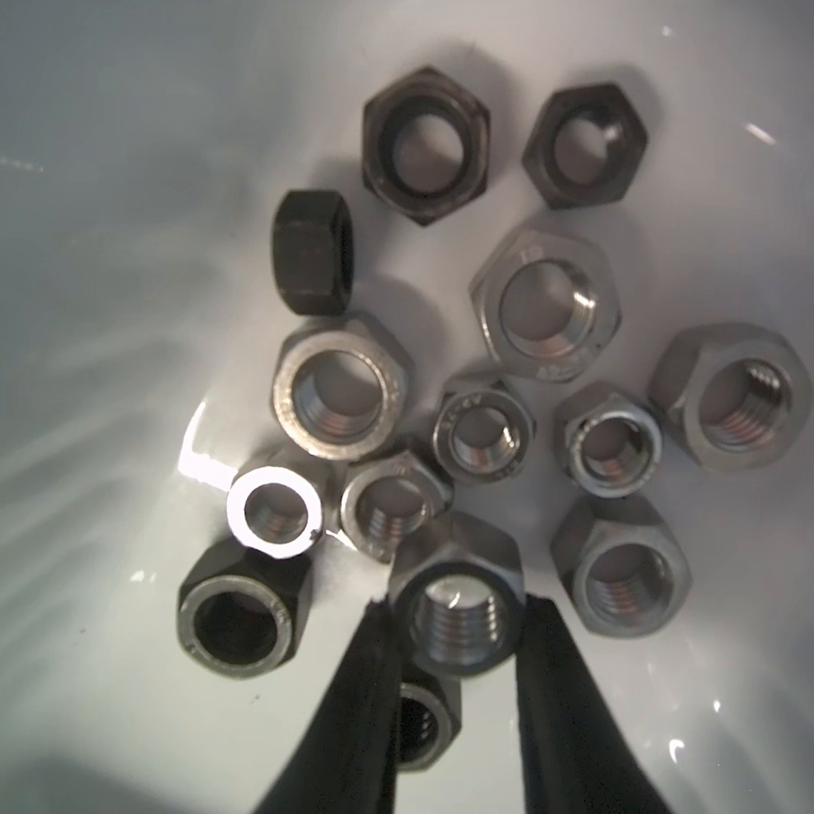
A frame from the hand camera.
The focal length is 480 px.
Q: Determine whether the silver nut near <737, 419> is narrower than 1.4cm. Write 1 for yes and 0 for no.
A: 0
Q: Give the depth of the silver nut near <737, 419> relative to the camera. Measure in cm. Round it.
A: It's 10cm away.
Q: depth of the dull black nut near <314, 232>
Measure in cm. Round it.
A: I'd estimate 8cm.
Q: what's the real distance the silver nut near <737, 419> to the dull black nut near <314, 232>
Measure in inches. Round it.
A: They're about 3in apart.
